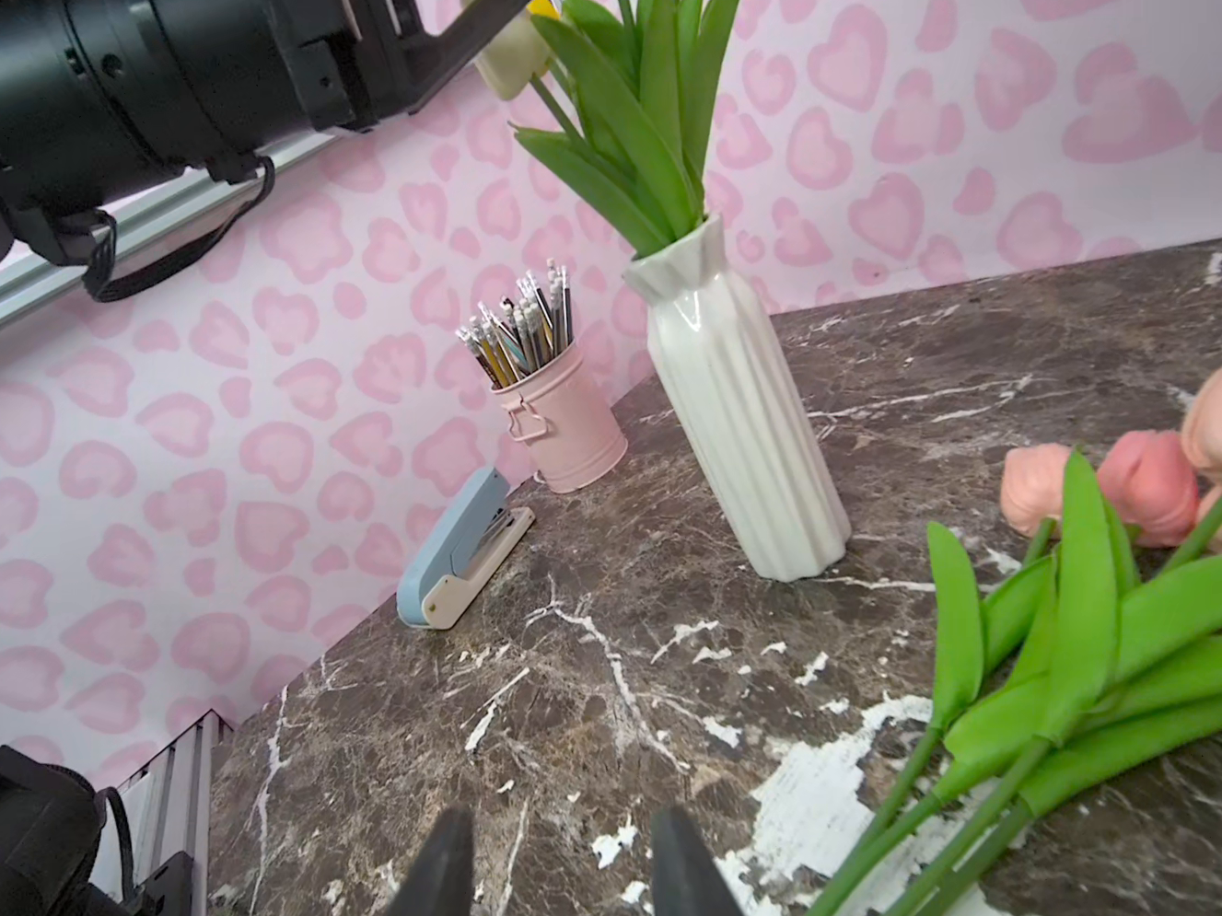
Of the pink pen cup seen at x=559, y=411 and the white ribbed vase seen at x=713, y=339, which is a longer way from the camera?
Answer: The pink pen cup.
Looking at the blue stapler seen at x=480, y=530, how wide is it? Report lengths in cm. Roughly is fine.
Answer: 6 cm.
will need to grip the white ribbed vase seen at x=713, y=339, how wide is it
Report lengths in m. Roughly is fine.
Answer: 0.06 m.
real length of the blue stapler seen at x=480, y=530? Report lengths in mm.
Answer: 142 mm.
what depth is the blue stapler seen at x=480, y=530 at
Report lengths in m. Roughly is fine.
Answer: 0.55 m.
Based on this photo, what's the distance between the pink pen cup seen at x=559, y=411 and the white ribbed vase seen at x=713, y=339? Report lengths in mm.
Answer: 288 mm.
